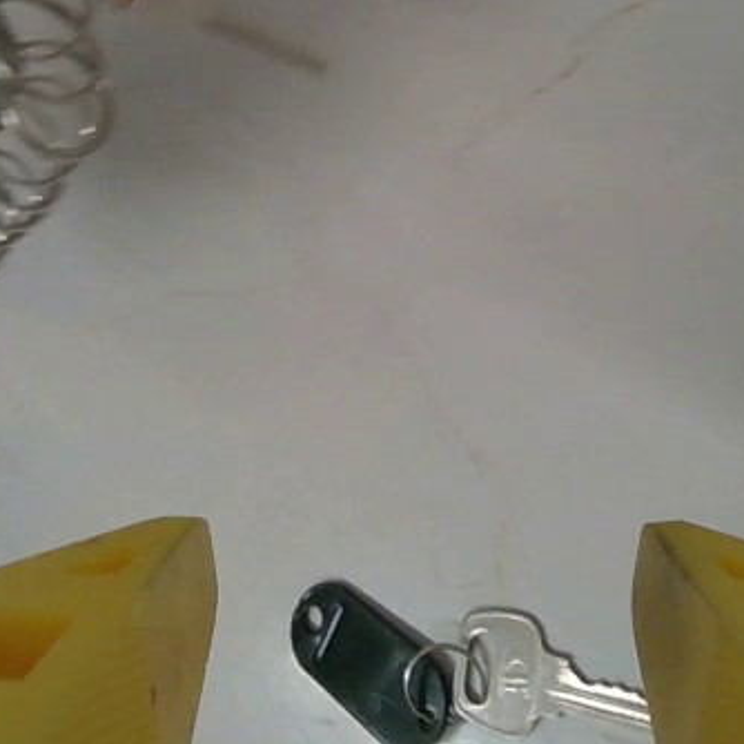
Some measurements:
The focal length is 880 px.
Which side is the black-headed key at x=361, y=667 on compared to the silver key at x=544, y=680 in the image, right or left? left
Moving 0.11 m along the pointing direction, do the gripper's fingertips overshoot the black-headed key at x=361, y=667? yes
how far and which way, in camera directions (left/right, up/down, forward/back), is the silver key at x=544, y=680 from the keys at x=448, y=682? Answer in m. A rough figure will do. right: 0.02 / up: 0.01 / back: 0.01
